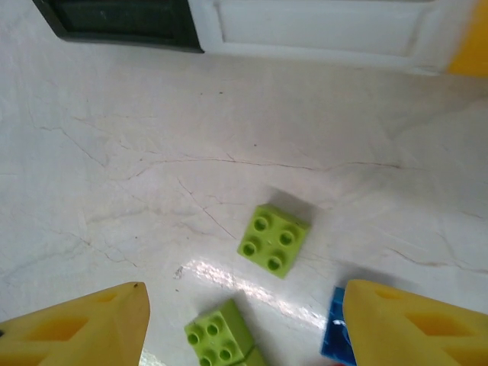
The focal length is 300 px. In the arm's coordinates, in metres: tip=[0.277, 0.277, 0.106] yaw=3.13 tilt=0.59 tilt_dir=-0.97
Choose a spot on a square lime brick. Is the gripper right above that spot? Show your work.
Square lime brick: pixel (274, 239)
Spot straight below the gripper: (294, 249)
Offset right in the image ≈ -0.011 m
Offset up in the image ≈ 0.005 m
Image right, in the arm's axes = (cos(yaw), sin(yaw)) = (cos(3.13), sin(3.13)) = (-1.000, 0.012)
Image up, in the arm's axes = (-sin(yaw), cos(yaw)) = (-0.012, -1.000)
Move = offset right × image right + offset up × image up = -0.011 × (-1.000, 0.012) + 0.005 × (-0.012, -1.000) = (0.011, -0.005) m
Goal = tip + move = (0.277, 0.277) + (0.011, -0.005) = (0.288, 0.272) m
Distance to move = √(0.011² + (-0.005)²) = 0.012 m
Lined up (within 0.02 m)? 0.012 < 0.02, so yes
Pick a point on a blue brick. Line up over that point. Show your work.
Blue brick: pixel (332, 338)
Spot straight below the gripper: (294, 249)
Offset right in the image ≈ 0.021 m
Offset up in the image ≈ -0.046 m
Image right, in the arm's axes = (cos(yaw), sin(yaw)) = (cos(3.13), sin(3.13)) = (-1.000, 0.012)
Image up, in the arm's axes = (-sin(yaw), cos(yaw)) = (-0.012, -1.000)
Move = offset right × image right + offset up × image up = 0.021 × (-1.000, 0.012) + (-0.046) × (-0.012, -1.000) = (-0.020, 0.046) m
Goal = tip + move = (0.277, 0.277) + (-0.020, 0.046) = (0.257, 0.323) m
Distance to move = √((-0.020)² + 0.046²) = 0.050 m
Already lined up (within 0.02 m)? 0.050 ≥ 0.02, so no
